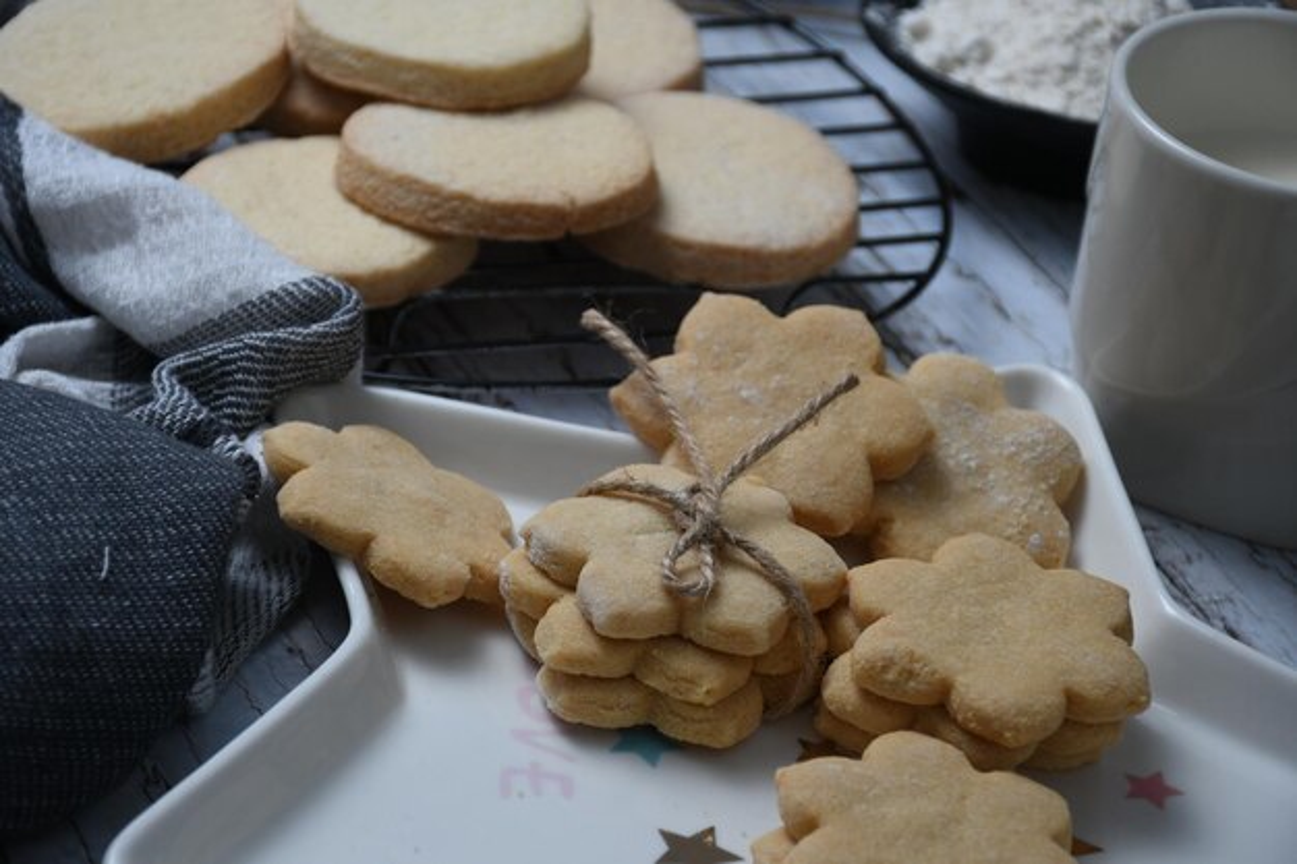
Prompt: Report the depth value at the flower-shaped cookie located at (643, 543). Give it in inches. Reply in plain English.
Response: The flower-shaped cookie located at (643, 543) lies at roughly 17.4 in from the camera.

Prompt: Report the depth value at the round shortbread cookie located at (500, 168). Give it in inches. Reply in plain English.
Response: The round shortbread cookie located at (500, 168) lies at roughly 21.0 in from the camera.

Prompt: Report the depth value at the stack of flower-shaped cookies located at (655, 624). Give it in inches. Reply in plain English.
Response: The stack of flower-shaped cookies located at (655, 624) lies at roughly 16.9 in from the camera.

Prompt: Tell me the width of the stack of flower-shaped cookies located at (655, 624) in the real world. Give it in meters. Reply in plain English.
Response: Side to side, the width of the stack of flower-shaped cookies located at (655, 624) is about 0.056 m.

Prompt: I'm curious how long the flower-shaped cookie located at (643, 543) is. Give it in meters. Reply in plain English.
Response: Physically, the flower-shaped cookie located at (643, 543) is about 0.056 m in length.

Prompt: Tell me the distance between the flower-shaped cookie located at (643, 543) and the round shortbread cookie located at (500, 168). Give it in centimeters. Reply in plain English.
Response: The distance separating the flower-shaped cookie located at (643, 543) and the round shortbread cookie located at (500, 168) is roughly 12.4 cm.

